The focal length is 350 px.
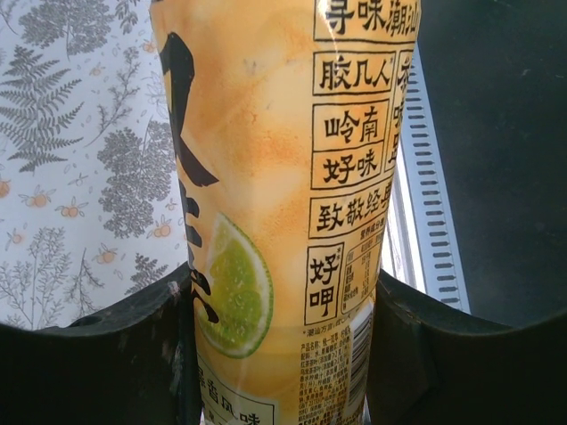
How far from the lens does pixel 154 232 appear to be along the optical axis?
0.347m

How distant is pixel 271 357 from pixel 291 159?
1.83 inches

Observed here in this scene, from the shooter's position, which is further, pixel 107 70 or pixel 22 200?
pixel 107 70

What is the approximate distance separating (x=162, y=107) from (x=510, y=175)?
38.6cm

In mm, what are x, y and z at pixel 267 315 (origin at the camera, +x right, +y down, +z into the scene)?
(-4, 23, 77)

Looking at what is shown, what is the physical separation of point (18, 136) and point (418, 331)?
442 mm

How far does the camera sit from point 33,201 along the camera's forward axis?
350 millimetres

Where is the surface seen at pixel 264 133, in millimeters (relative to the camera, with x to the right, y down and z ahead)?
(-3, -14, 62)

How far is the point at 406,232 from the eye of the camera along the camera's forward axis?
0.358 metres

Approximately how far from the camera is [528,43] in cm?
42.1

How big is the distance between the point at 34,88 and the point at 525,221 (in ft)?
1.808

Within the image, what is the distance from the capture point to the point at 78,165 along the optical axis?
1.184ft

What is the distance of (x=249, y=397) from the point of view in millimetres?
86

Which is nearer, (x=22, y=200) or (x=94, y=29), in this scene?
(x=22, y=200)

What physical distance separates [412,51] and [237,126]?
0.132 feet

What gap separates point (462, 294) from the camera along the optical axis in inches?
13.55

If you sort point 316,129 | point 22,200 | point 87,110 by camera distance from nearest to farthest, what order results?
point 316,129 → point 22,200 → point 87,110

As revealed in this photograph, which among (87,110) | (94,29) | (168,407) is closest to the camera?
(168,407)

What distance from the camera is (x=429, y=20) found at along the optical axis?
0.426 meters

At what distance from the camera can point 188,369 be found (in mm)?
101

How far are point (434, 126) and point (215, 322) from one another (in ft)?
1.237

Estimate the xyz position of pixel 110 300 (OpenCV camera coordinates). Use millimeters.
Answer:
(-164, 84, 329)
